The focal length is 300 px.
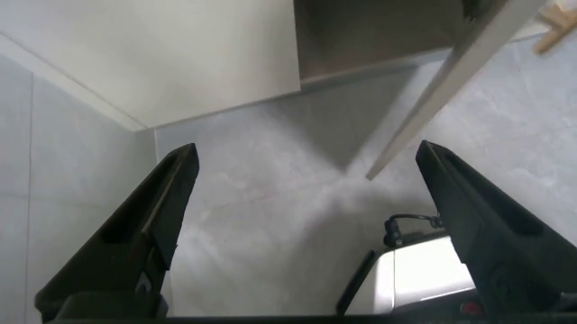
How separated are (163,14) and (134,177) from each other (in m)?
0.415

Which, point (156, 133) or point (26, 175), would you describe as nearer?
point (26, 175)

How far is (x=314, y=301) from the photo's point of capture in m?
0.723

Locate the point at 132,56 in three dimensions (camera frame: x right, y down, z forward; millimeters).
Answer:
(-267, -187, 494)

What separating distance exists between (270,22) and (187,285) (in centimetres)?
64.9

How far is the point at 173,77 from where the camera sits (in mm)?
573

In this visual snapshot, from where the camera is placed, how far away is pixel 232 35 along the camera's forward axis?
19.83 inches

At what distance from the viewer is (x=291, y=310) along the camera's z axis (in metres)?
0.720

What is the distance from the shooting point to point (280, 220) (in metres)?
0.770

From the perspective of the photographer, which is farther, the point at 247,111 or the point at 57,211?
the point at 247,111

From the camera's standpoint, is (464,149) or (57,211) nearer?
(57,211)

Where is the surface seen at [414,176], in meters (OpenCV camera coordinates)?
(0.330, 0.029, 0.772)

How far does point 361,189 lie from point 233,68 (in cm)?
43.9

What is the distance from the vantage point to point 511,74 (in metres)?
0.854

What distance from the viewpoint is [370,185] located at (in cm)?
77.2

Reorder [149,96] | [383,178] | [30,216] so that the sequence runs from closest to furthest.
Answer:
[30,216]
[149,96]
[383,178]

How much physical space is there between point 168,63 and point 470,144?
2.540 feet

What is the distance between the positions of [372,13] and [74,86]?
68.2cm

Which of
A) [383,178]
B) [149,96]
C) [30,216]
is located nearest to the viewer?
[30,216]

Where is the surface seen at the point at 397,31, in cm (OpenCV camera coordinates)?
(26.7, -33.5, 72.1)

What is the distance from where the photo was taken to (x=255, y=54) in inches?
22.19

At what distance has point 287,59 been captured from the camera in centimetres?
60.5

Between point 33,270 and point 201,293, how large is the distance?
1.335 ft
